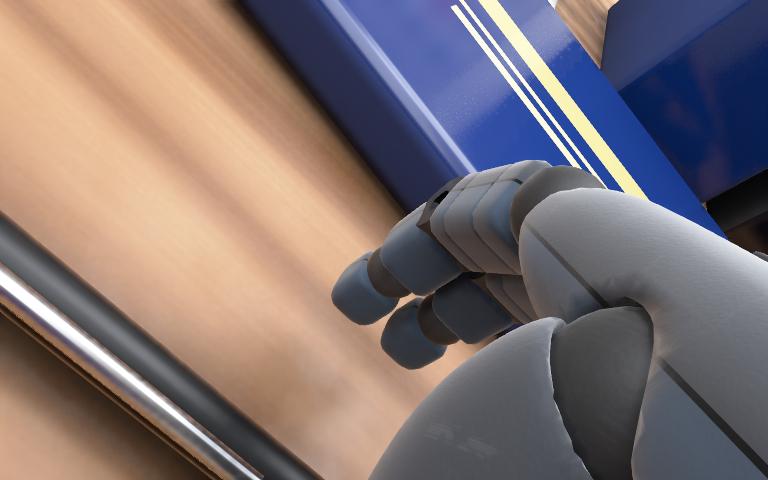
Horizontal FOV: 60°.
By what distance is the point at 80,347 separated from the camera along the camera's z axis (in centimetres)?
13.4

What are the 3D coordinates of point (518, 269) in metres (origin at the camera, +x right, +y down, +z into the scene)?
(0.026, 0.006, 0.130)

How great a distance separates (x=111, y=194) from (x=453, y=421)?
13.6 cm

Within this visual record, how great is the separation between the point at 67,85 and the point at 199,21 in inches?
2.63

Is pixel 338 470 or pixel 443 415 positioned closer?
pixel 443 415

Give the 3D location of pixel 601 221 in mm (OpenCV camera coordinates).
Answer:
(30, -3, 91)

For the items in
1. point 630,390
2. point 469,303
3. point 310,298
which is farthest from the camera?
point 310,298

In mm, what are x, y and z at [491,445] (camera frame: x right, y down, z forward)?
(12, 22, 71)

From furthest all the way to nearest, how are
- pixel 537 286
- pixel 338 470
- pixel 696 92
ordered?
pixel 696 92
pixel 338 470
pixel 537 286

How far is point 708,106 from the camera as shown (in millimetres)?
469

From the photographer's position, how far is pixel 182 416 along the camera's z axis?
14.1 centimetres

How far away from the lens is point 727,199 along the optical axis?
0.546 meters

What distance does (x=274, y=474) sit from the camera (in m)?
0.153

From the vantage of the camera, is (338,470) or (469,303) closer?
(469,303)

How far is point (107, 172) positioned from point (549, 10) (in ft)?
1.040

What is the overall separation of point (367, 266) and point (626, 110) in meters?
0.305

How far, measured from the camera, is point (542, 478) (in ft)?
0.224

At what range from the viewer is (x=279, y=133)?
238 mm

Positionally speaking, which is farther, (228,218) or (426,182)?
(426,182)

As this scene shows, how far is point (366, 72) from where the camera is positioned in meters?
0.241

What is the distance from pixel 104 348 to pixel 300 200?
4.01 inches

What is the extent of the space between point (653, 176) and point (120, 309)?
32.8 cm

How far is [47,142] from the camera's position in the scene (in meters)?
0.174
